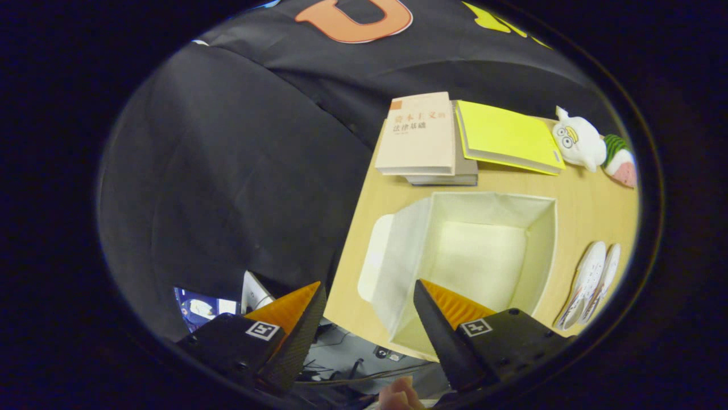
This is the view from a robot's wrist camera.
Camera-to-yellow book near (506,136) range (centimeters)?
Relative to the camera, the yellow book near (506,136) sits at a depth of 27.3 cm.
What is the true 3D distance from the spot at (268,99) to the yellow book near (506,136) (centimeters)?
Measured point to point, the spot at (268,99) and the yellow book near (506,136) are 71.8 cm apart.
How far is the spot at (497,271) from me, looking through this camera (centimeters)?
The photo places the spot at (497,271) at a depth of 27.3 cm.
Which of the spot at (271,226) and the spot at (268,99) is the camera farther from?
Checking the spot at (271,226) against the spot at (268,99), the farther from the camera turns out to be the spot at (271,226).
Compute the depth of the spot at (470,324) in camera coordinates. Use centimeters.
The range from the camera to the spot at (470,324) is 6.7 cm.
